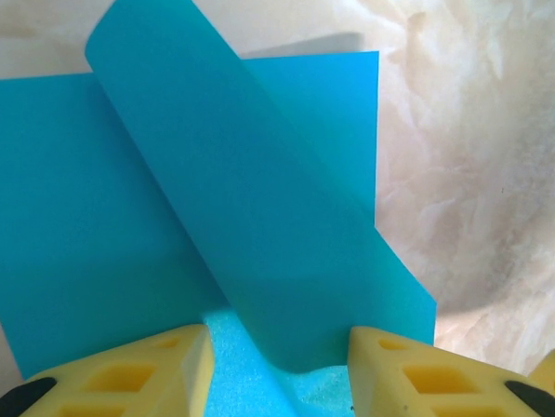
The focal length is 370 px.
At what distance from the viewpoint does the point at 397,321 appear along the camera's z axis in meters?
0.092

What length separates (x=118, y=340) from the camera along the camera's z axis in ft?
0.262

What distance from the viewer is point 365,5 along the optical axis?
0.095 m

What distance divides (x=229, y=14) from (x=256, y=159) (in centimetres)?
3.1

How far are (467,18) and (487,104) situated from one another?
0.035 m

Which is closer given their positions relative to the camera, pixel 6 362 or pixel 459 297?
pixel 6 362

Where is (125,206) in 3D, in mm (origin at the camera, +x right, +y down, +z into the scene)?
(-31, 0, 74)

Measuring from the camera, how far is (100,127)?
6.8cm

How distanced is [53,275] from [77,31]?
45 millimetres

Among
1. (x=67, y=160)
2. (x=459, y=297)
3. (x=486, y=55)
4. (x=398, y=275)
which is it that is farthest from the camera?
(x=459, y=297)

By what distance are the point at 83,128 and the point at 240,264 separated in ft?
0.130

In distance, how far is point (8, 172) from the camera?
62 mm

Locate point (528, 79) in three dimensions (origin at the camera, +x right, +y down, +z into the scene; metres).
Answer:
(0.104, -0.053, 0.150)

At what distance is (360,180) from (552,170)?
137 millimetres

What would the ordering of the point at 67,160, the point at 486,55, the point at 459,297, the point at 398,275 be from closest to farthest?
the point at 67,160 < the point at 398,275 < the point at 486,55 < the point at 459,297

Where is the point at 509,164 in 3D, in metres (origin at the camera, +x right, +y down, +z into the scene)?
(0.101, -0.019, 0.158)

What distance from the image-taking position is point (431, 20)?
0.110m

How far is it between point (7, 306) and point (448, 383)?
85mm

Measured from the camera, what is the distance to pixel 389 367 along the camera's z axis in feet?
0.225

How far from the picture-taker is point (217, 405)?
9.7 cm

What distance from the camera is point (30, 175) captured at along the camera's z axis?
0.209ft

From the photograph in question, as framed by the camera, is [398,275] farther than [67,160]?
Yes

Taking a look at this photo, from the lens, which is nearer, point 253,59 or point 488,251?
point 253,59
